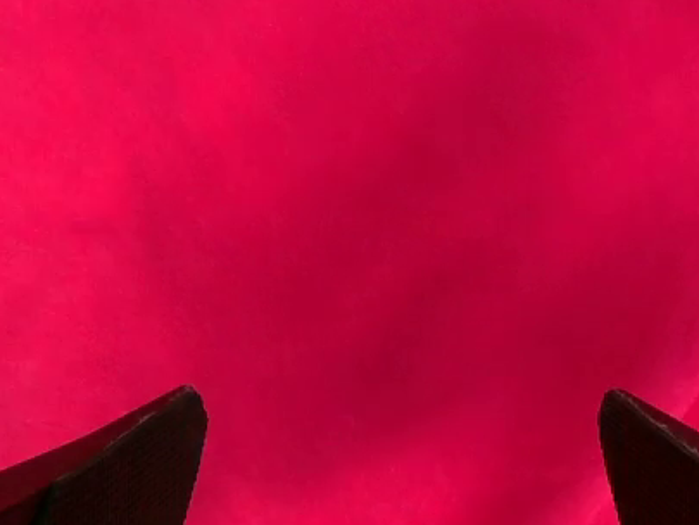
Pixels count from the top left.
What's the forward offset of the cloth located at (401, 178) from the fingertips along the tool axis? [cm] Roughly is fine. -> Approximately 5 cm.
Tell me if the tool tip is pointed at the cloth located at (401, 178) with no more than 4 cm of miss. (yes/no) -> Yes.
